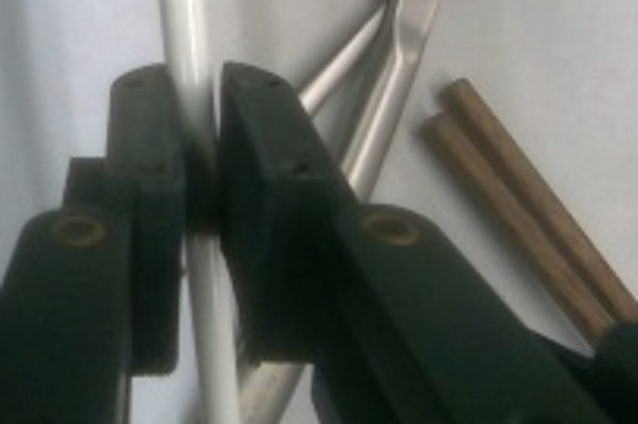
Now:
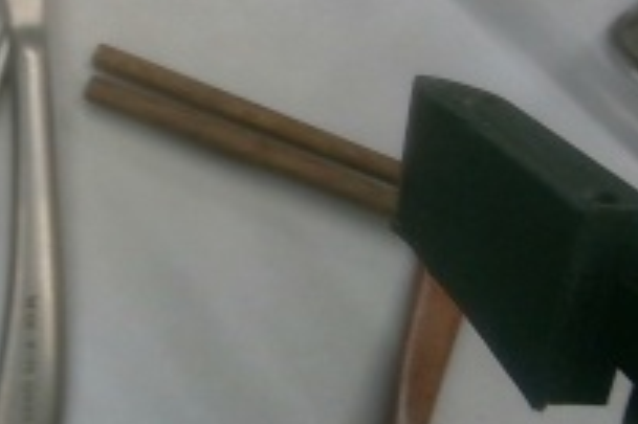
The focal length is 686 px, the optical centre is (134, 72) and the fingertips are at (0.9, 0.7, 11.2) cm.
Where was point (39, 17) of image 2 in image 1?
[428, 20]
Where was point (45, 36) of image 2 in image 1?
[424, 42]
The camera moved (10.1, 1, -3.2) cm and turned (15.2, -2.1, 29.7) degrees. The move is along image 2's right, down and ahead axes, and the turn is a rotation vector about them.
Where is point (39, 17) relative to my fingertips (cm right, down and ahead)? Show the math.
Same point in image 1: (428, 20)
Lens distortion: small
With the camera's turn undone = (428, 20) rotated by (-15.2, 2.1, -29.7) degrees = (434, 49)
Parallax in x = 434 - 39 = 395 px
Pixels from centre = 434 - 134 = 300 px
Depth = (focal length * move right - pixels from centre * move ahead) / parallax = (686 * 10.1 - 300 * (-3.2)) / 395 = (6928.6 - (-960)) / 395 = 7888.6 / 395 = 20.0 cm
Right of the camera = (x - centre x) * depth / focal length = (39 - 134) * 20.0 / 686 = -2.8 cm
Down from the camera = (y - centre y) * depth / focal length = (17 - 72) * 20.0 / 686 = -1.6 cm
Offset = (right, down, depth) - fingertips = (-2.8, -1.6, 20.0) - (0.9, 0.7, 11.2) = (-3.7, -2.3, 8.8) cm
Between the fingers? no
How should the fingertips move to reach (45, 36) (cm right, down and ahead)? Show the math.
Same point in image 1: (424, 42)
Lens distortion: small
With the camera's turn undone = (424, 42) rotated by (-15.2, 2.1, -29.7) degrees = (444, 69)
Parallax in x = 444 - 45 = 399 px
Pixels from centre = 444 - 134 = 310 px
Depth = (focal length * move right - pixels from centre * move ahead) / parallax = (686 * 10.1 - 310 * (-3.2)) / 399 = (6928.6 - (-992)) / 399 = 7920.6 / 399 = 19.9 cm
Right of the camera = (x - centre x) * depth / focal length = (45 - 134) * 19.9 / 686 = -2.6 cm
Down from the camera = (y - centre y) * depth / focal length = (36 - 72) * 19.9 / 686 = -1.0 cm
Offset = (right, down, depth) - fingertips = (-2.6, -1.0, 19.9) - (0.9, 0.7, 11.2) = (-3.5, -1.7, 8.7) cm
Between the fingers? no
